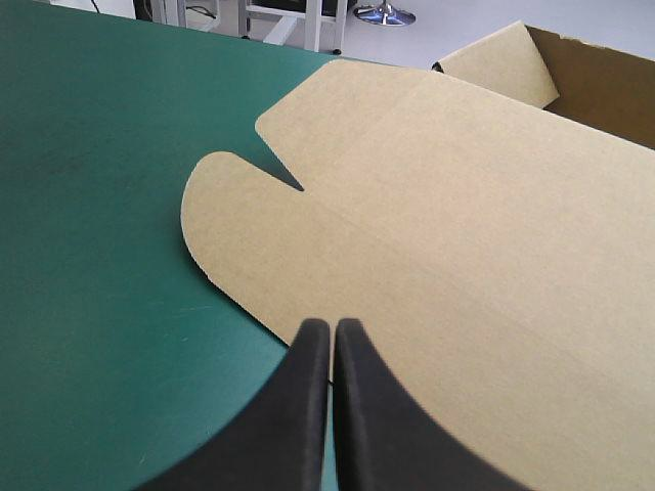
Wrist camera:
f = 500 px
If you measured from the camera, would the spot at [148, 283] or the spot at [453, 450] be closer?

The spot at [453, 450].

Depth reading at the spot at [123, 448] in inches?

10.4 inches.

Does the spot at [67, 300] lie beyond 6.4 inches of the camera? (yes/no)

Yes.

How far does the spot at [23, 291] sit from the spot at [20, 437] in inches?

4.3 inches.

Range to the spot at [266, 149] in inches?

20.1 inches.

